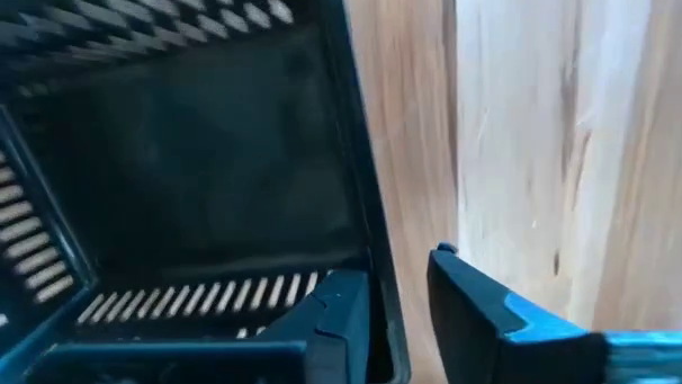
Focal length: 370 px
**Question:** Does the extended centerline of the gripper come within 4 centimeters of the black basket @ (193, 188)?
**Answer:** No

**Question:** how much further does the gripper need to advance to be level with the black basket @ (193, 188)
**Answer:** 3.6 centimeters.

